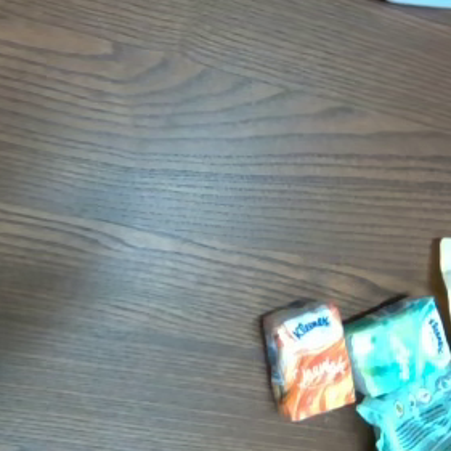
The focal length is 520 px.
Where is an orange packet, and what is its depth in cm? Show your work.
Pixel: (307, 355)
Opposite edges: (297, 306), (318, 413)
Span in the image = sqrt((318 - 297)^2 + (413 - 306)^2) = 109 px
Actual span ≈ 7.8 cm
Distance = focal length * actual span / span in the image = 520 * 7.8 / 109 = 37.2 cm
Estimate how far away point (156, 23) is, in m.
0.36
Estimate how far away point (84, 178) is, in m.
0.36
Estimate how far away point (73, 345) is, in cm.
36.0
